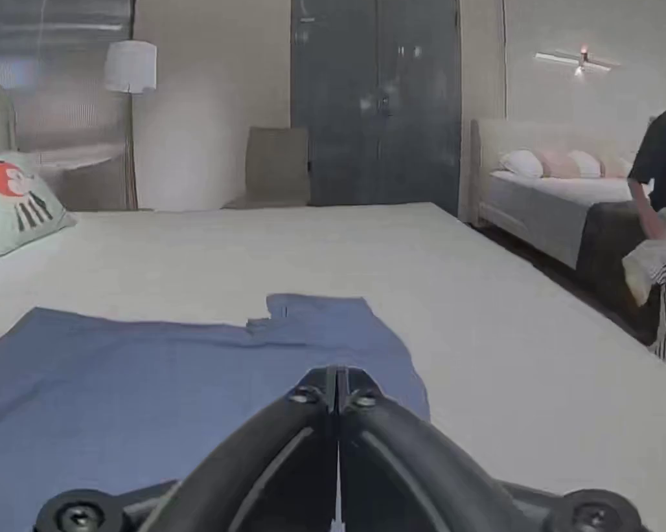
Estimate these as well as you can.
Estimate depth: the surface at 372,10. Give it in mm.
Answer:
2471 mm.
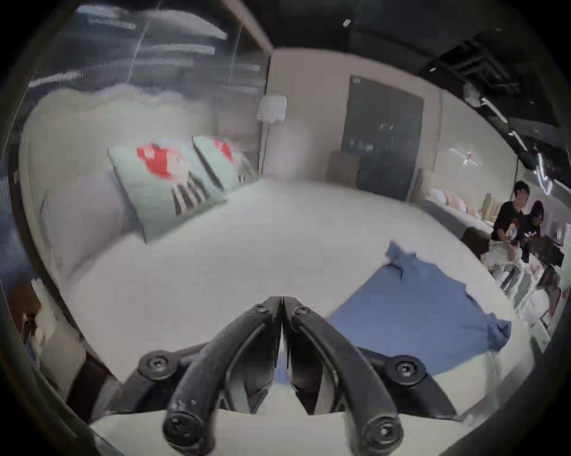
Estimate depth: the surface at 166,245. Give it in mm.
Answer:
403 mm.
